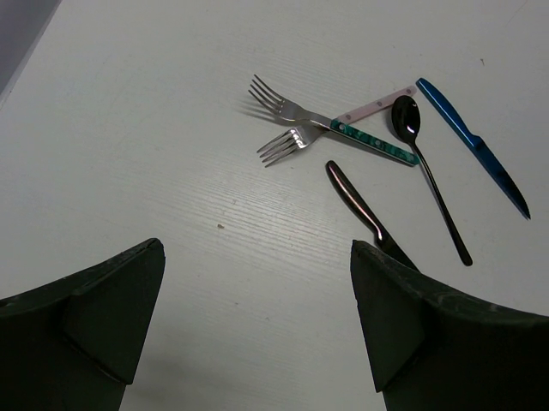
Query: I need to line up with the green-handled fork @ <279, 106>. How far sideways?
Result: right 1.6 centimeters
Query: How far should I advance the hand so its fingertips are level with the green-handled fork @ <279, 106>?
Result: 24.9 centimeters
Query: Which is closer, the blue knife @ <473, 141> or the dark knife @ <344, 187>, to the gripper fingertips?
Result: the dark knife
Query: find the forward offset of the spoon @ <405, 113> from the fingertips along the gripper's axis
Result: 24.9 centimeters
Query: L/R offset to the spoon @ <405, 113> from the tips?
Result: right 16.2 centimeters
